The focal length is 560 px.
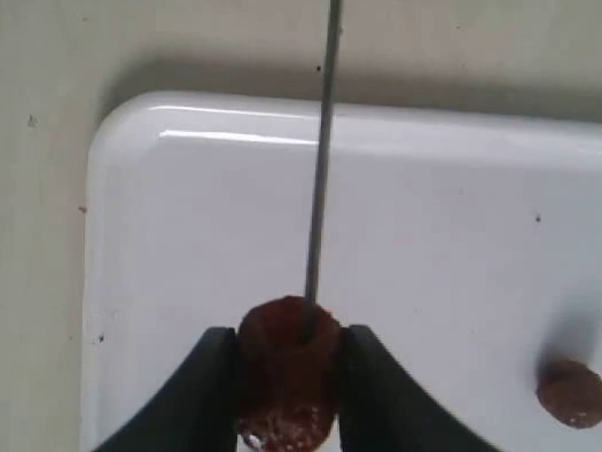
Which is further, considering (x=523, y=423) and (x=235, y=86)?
(x=523, y=423)

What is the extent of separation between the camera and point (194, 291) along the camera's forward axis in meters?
0.233

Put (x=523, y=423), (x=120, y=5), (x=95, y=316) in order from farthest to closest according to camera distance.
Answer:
(x=523, y=423), (x=95, y=316), (x=120, y=5)

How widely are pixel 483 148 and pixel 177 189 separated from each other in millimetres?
125

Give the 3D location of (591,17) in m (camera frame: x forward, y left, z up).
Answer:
(0.231, -0.116, 0.084)

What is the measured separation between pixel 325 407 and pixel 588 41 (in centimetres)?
20.1

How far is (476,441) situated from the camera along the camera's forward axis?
7.7 cm

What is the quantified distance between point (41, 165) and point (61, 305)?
5.7 centimetres

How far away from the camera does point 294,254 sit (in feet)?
0.767

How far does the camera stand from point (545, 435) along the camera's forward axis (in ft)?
0.855

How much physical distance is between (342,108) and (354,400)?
0.479 ft

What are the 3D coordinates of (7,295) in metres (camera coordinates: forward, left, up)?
(0.227, 0.118, -0.028)

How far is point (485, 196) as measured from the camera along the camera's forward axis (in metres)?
0.236

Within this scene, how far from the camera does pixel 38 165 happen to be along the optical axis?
0.218m

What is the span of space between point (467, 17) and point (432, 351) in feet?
0.454

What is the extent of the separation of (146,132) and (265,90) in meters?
0.049

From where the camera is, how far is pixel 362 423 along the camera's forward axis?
3.68 inches

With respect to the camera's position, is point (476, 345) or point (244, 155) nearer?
point (244, 155)

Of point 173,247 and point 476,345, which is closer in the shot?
point 173,247

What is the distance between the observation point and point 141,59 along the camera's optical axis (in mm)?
214

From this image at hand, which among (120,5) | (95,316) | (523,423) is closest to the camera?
(120,5)

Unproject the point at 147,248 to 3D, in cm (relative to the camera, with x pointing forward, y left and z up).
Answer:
(22.7, 6.2, -0.9)

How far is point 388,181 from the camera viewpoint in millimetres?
231
